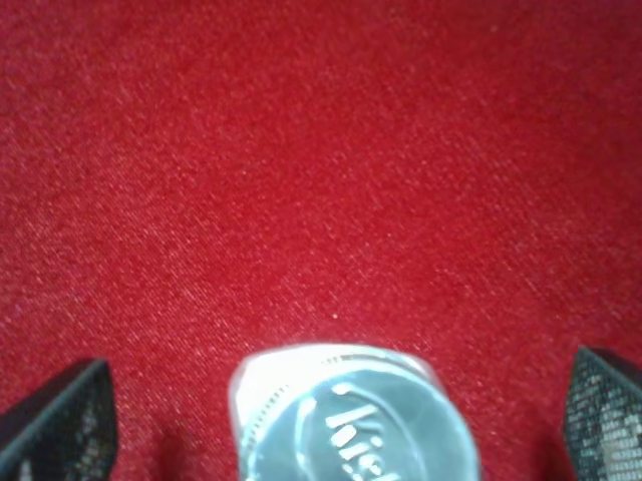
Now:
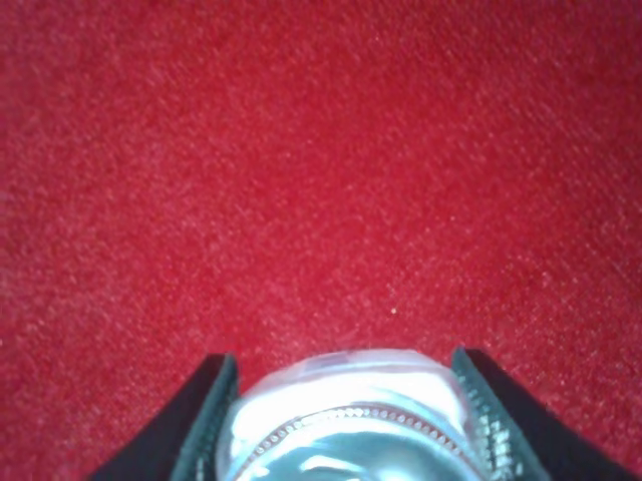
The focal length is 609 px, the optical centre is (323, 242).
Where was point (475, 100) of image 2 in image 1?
[412, 131]
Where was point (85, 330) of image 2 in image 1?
[49, 328]
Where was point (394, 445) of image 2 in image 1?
moved
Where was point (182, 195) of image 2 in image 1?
[144, 206]
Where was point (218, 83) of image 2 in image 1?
[181, 105]
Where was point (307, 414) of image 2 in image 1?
moved
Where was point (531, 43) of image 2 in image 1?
[461, 83]
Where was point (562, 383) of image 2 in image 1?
[479, 384]
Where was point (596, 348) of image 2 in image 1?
[509, 353]
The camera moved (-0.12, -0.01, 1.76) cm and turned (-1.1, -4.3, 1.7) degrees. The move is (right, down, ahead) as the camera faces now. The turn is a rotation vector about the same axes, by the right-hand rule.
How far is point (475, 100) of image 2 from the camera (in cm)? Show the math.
Match in image 1: (412, 131)
Lens distortion: small
With the camera's turn undone = (412, 131) rotated by (1.1, 4.3, -1.7) degrees = (456, 114)
Shift in x = 456 − 475 = -19 px
Pixels from centre = 456 − 323 = 133 px
Depth = (focal length × move right − pixels from centre × move ahead) ÷ shift = (609 × (-0.12) − 133 × 1.76) ÷ (-19) = (-73.08 − 234.08) ÷ (-19) = -307.16 ÷ (-19) = 16.2 cm
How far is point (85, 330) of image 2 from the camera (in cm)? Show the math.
Match in image 1: (49, 328)
Lens distortion: small
With the camera's turn undone = (49, 328) rotated by (1.1, 4.3, -1.7) degrees = (105, 321)
Shift in x = 105 − 85 = 20 px
Pixels from centre = 105 − 323 = -218 px
Depth = (focal length × move right − pixels from centre × move ahead) ÷ shift = (609 × (-0.12) − (-218) × 1.76) ÷ 20 = (-73.08 − (-383.68)) ÷ 20 = 310.6 ÷ 20 = 15.5 cm
